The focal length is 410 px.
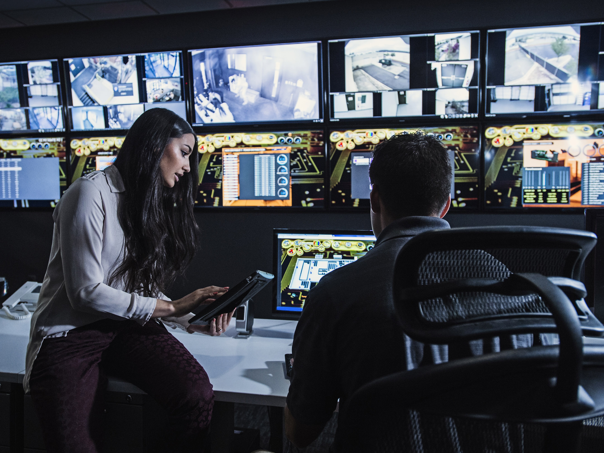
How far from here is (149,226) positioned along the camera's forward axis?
139 centimetres

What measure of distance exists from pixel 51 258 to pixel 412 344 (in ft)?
3.85

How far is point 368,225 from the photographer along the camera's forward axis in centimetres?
227

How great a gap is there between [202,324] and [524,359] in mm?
1260

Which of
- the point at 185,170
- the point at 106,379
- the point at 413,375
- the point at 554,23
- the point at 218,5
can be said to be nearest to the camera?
the point at 413,375

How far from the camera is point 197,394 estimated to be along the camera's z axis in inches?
47.1

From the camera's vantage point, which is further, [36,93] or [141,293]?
[36,93]

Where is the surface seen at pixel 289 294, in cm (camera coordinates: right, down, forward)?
(-5, 29, 174)

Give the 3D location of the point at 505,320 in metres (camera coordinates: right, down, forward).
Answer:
(0.22, 0.10, 0.45)

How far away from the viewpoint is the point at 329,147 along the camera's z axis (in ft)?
7.34

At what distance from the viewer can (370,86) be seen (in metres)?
2.13

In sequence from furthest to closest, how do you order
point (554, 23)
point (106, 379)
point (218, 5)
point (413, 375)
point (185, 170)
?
point (218, 5), point (554, 23), point (185, 170), point (106, 379), point (413, 375)

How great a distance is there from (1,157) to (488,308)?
9.81 ft

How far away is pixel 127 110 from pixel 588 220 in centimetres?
232

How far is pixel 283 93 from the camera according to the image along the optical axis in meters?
2.22

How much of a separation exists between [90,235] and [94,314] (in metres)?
0.26

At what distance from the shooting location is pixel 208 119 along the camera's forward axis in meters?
2.32

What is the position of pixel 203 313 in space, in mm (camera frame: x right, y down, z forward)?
(-335, 294, 1387)

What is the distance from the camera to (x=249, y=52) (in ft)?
7.33

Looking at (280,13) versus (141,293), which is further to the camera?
(280,13)

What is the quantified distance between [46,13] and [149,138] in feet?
5.78

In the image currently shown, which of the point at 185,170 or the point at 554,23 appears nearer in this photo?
the point at 185,170

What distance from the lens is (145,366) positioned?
1270mm
